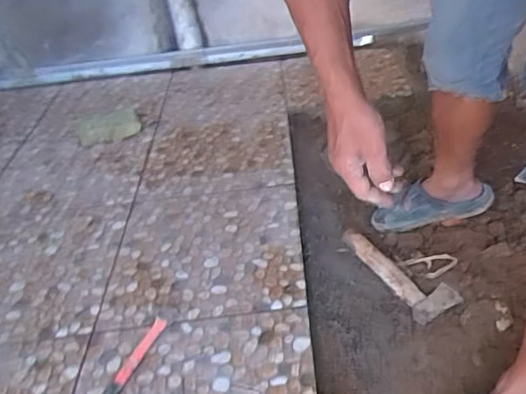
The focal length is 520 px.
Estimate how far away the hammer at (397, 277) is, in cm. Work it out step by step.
Edges: (343, 234), (461, 303)
Actual size parallel to the image plane ≈ 27.6 cm
Size in the image = √((461 − 343)² + (303 − 234)²) = 137 px
Depth = focal length × actual size / size in the image = 520 × 27.6 / 137 = 104.8 cm
